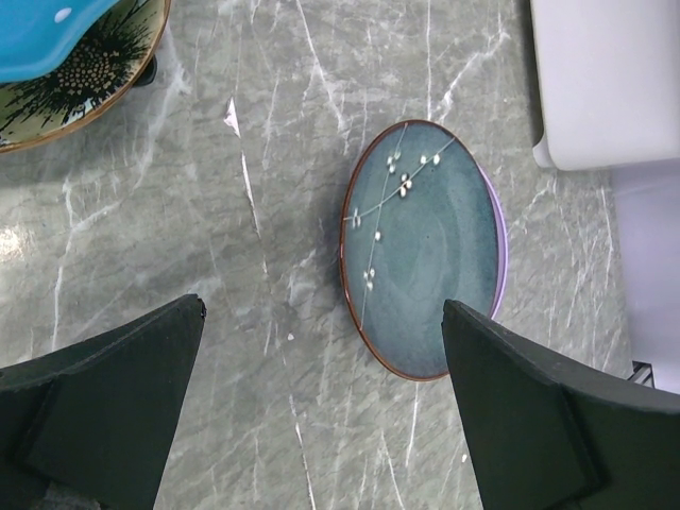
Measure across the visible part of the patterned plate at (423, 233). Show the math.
True span ≈ 20.8 cm
Opposite edges: (423, 121), (423, 379)
Span in the image = 379 - 121 = 258 px
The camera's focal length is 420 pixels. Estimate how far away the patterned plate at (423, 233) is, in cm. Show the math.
Depth = focal length * true span / span in the image = 420 * 20.8 / 258 = 33.9 cm
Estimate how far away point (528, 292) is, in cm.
49.4
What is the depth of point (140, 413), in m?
0.104
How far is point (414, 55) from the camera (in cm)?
39.2
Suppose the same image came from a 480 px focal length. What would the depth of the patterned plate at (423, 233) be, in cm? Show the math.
Depth = focal length * true span / span in the image = 480 * 20.8 / 258 = 38.7 cm
